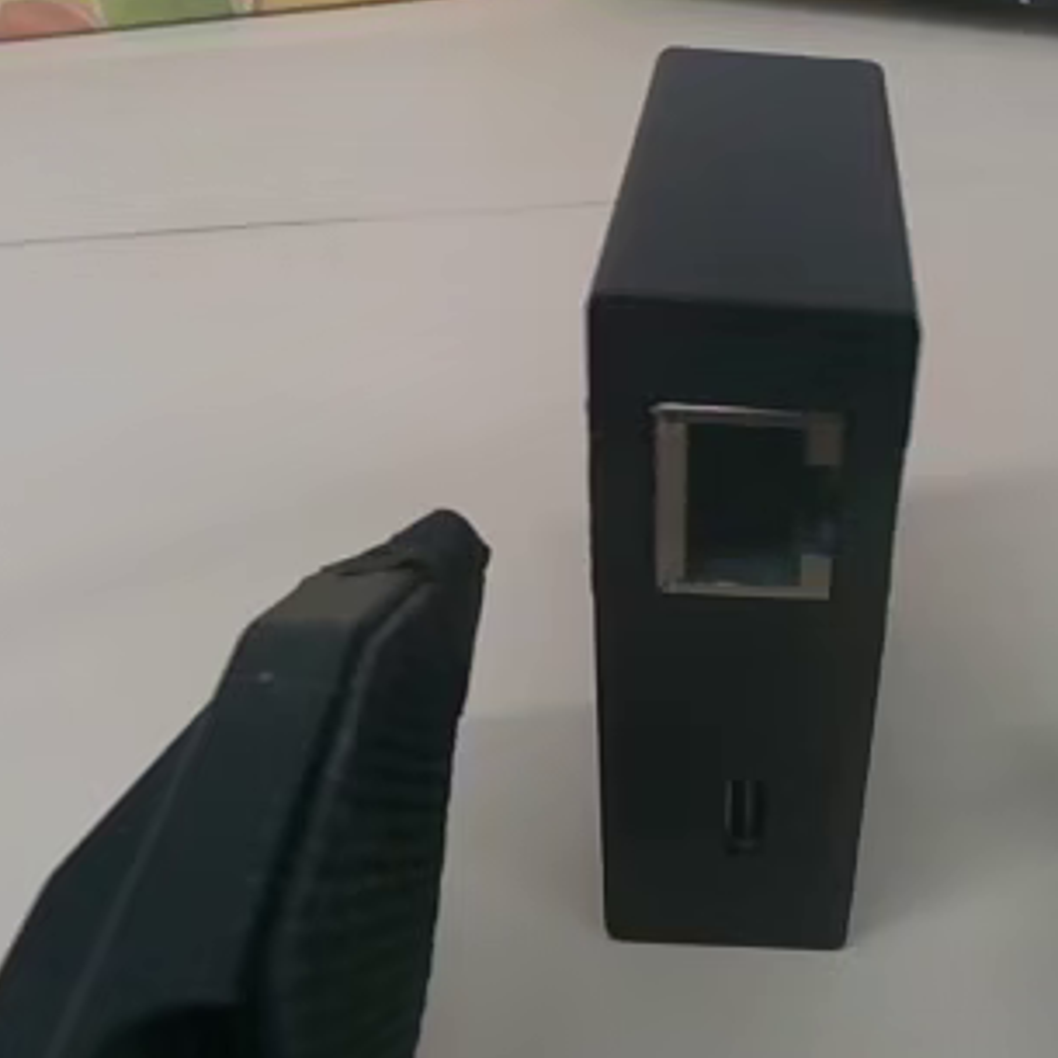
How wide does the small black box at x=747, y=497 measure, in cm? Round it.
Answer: 2
